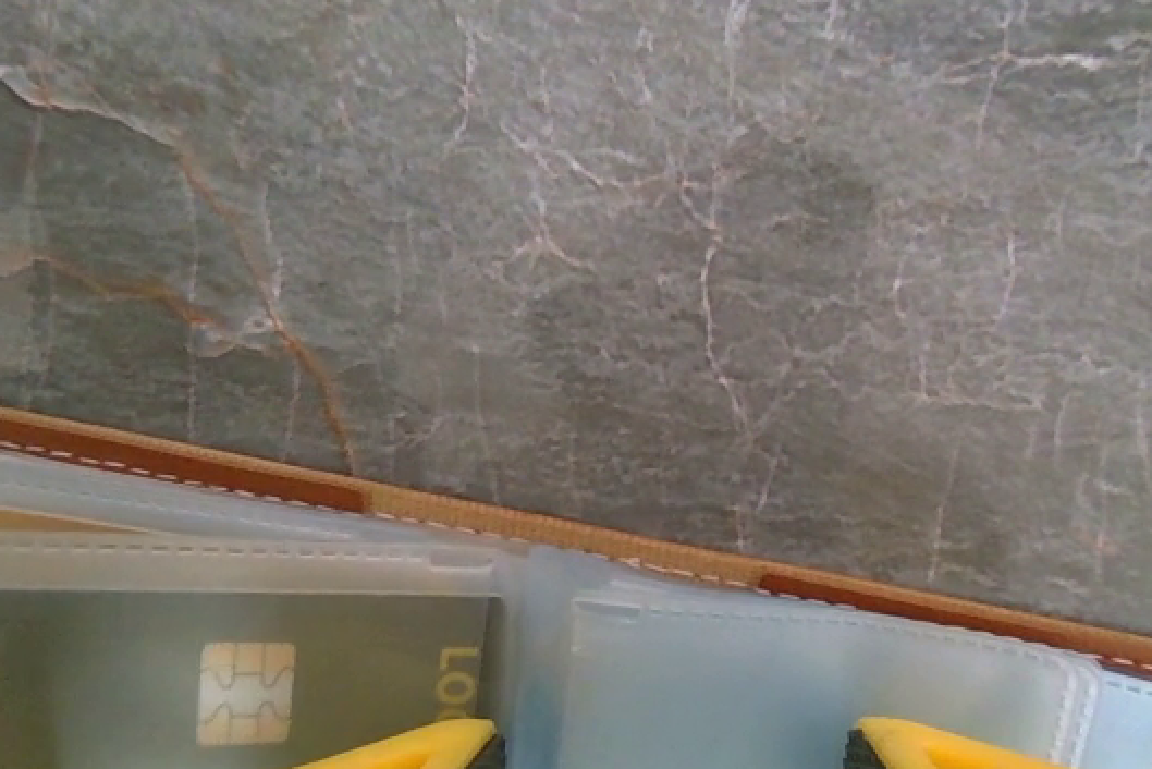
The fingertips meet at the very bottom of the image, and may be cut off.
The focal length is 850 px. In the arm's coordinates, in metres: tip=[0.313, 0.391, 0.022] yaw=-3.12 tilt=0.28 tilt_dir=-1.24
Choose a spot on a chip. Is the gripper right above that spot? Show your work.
Chip: pixel (231, 680)
Going straight down, the gripper lands at: (678, 753)
Gap right in the picture ≈ -0.046 m
Gap up in the picture ≈ 0.011 m
Picture right, in the arm's axes = (cos(yaw), sin(yaw)) = (cos(-3.12), sin(-3.12)) = (-1.000, -0.022)
Picture up, in the arm's axes = (-sin(yaw), cos(yaw)) = (0.022, -1.000)
Move = gap right × picture right + gap up × picture up = -0.046 × (-1.000, -0.022) + 0.011 × (0.022, -1.000) = (0.046, -0.010) m
Target = tip + move = (0.313, 0.391) + (0.046, -0.010) = (0.359, 0.381) m
Length of the move = √(0.046² + (-0.010)²) = 0.047 m
Lined up (within 0.02 m)? 0.047 ≥ 0.02, so no
